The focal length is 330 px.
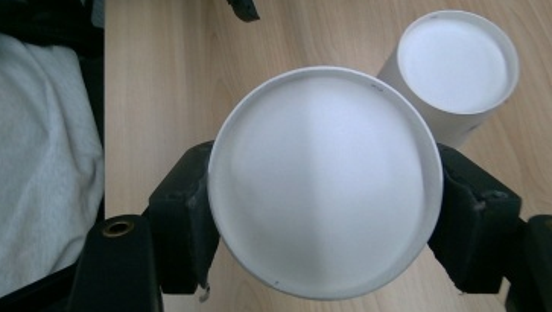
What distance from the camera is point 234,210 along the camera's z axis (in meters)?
0.081

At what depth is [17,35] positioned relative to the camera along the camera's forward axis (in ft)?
1.254

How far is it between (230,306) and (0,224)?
20.9cm

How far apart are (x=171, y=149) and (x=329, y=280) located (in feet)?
0.951

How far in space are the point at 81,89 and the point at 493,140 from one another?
1.460 ft

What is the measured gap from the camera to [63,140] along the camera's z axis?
334mm

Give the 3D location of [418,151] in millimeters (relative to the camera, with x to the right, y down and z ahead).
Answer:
(35, -1, 79)

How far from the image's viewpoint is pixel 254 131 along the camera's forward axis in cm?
8.3

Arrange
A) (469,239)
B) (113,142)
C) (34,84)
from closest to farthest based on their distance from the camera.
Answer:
1. (469,239)
2. (113,142)
3. (34,84)

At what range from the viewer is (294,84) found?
81 mm

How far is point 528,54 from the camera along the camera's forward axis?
33.2cm

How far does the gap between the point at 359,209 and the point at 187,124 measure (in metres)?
0.292

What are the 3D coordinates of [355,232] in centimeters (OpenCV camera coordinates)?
(1.9, 1.8, 7.9)

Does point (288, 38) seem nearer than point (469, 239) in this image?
No

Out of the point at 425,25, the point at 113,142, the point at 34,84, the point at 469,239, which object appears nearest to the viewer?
the point at 469,239

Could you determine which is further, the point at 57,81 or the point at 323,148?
the point at 57,81

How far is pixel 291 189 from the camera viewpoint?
0.267ft

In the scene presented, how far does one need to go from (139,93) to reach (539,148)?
410mm

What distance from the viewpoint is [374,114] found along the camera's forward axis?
80mm

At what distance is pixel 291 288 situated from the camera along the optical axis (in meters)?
0.078

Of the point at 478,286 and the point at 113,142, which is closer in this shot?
the point at 478,286

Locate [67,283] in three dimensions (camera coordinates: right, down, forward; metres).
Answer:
(-0.191, 0.117, 0.315)

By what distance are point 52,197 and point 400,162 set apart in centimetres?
33.3
